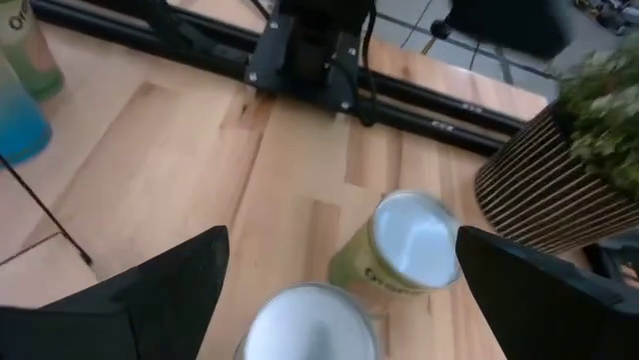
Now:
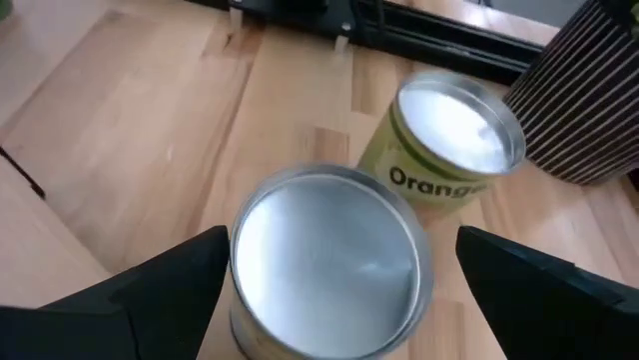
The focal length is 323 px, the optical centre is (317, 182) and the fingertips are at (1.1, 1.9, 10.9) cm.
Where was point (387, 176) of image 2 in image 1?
[363, 273]
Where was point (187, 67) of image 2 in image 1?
[206, 139]
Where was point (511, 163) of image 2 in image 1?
[452, 279]
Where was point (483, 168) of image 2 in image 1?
[430, 282]
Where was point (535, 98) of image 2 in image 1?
[502, 182]
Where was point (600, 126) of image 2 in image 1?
[551, 216]
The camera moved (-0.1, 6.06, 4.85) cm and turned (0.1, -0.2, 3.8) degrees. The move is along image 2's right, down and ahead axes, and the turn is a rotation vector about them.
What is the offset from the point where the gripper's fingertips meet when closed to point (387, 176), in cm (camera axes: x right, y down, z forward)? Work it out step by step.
Same point in image 1: (363, 273)
Lens distortion: small
Corrected for the turn = (363, 273) rotated by (-0.1, 0.2, -3.8) degrees = (370, 270)
Disparity in y = 270 - 176 = 94 px
Pixels from centre = 270 - 182 = 88 px
Depth = (focal length * move down - pixels from centre * move ahead) / disparity = (323 * 6.06 - 88 * 4.85) / 94 = (1957.38 - 426.8) / 94 = 1530.58 / 94 = 16.3 cm
Right of the camera = (x - centre x) * depth / focal length = (387 - 317) * 16.3 / 323 = 3.5 cm
Down from the camera = (y - centre y) * depth / focal length = (176 - 182) * 16.3 / 323 = -0.3 cm
From the fingertips = (right, down, depth) - fingertips = (3.5, -0.3, 16.3) - (1.1, 1.9, 10.9) = (2.4, -2.2, 5.4) cm
Between the fingers? no
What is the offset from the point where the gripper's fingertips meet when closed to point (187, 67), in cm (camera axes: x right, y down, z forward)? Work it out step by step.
Same point in image 1: (206, 139)
Lens distortion: small
Corrected for the turn = (206, 139) rotated by (-0.1, 0.2, -3.8) degrees = (205, 147)
Disparity in y = 147 - 67 = 80 px
Pixels from centre = 147 - 182 = -35 px
Depth = (focal length * move down - pixels from centre * move ahead) / disparity = (323 * 6.06 - (-35) * 4.85) / 80 = (1957.38 - (-169.75)) / 80 = 2127.13 / 80 = 26.6 cm
Right of the camera = (x - centre x) * depth / focal length = (187 - 317) * 26.6 / 323 = -10.7 cm
Down from the camera = (y - centre y) * depth / focal length = (67 - 182) * 26.6 / 323 = -9.5 cm
From the fingertips = (right, down, depth) - fingertips = (-10.7, -9.5, 26.6) - (1.1, 1.9, 10.9) = (-11.8, -11.4, 15.7) cm
Between the fingers? no
